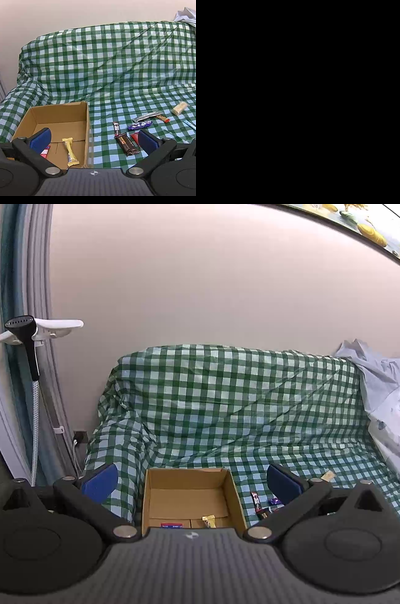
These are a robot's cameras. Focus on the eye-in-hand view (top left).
**Question:** Tell me the distance between the open cardboard box near (60, 117) and the blue stick near (192, 126). Answer in millimetres. Leave out the unit.
**Answer:** 626

**Question:** In three-dimensional space, how far apart are the yellow bar near (71, 151) and the green checked sofa cover near (115, 68) (millimetres)? Leave out the unit.
**Answer:** 553

**Question:** What depth would a depth sensor at the camera report for the open cardboard box near (60, 117) (millimetres)? Leave out the unit.
**Answer:** 653

**Question:** Camera distance of the blue stick near (192, 126) (millimetres)? Leave out the unit.
**Answer:** 531

**Question:** Compared with the yellow bar near (71, 151), is the beige bar near (179, 108) closer to the camera?
**Answer:** No.

**Question:** How far into the scene is the silver stick near (147, 116), counting from the camera (millimetres)? Leave out the unit.
**Answer:** 652

**Question:** Need to know if the spot at (59, 138) is further from the camera than the spot at (56, 97).
**Answer:** No.

